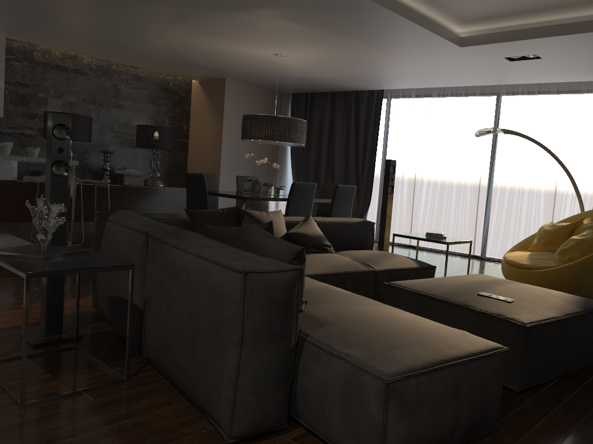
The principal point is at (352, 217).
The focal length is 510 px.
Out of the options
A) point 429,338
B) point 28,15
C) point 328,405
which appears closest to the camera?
point 328,405

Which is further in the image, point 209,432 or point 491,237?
point 491,237

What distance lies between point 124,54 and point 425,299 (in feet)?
19.5

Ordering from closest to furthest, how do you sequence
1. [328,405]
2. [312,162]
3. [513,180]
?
[328,405] → [513,180] → [312,162]

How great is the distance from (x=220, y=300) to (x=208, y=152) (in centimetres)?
699

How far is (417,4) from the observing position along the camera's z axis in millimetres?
4686

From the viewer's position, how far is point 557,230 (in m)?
5.25

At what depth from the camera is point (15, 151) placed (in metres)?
6.93

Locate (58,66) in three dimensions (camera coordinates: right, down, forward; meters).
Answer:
(-4.17, -2.14, 7.22)

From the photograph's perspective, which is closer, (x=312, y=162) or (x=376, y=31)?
(x=376, y=31)

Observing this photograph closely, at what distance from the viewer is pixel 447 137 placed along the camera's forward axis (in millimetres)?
7995

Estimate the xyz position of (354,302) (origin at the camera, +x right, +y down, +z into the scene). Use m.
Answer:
(0.01, 0.43, 2.55)

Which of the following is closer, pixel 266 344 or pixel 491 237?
pixel 266 344

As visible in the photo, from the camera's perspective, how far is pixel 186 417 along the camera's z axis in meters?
2.11

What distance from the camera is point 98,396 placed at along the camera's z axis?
88.2 inches

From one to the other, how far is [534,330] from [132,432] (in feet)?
6.30

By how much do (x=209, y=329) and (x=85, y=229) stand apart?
602cm

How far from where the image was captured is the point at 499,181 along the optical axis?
7516 millimetres

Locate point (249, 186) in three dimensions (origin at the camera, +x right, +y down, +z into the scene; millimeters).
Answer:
(-1236, -368, 6136)

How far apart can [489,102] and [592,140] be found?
1.58 m

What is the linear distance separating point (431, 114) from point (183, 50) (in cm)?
378

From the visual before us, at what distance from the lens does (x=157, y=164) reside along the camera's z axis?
26.7ft

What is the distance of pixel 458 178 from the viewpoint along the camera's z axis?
25.9ft
